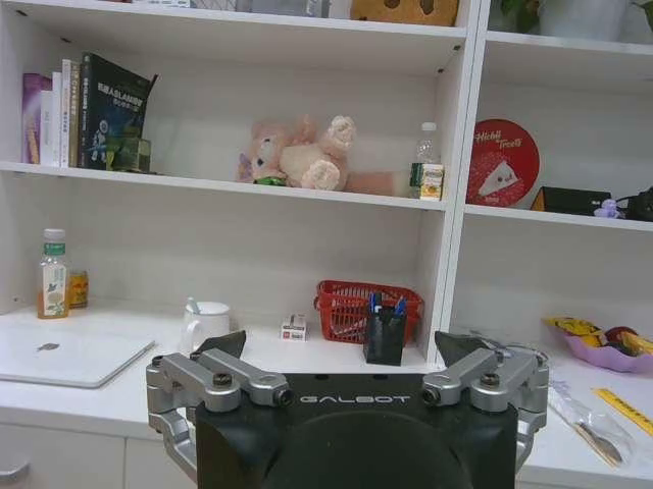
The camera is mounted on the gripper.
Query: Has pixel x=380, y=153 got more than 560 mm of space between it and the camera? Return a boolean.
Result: True
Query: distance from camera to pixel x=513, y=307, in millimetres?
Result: 1079 mm
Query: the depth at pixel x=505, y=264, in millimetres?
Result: 1069 mm
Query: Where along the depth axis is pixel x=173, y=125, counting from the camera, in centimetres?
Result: 106.3 cm
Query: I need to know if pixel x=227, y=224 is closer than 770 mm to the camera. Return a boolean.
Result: False
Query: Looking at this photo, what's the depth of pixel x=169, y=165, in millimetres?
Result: 1074 mm
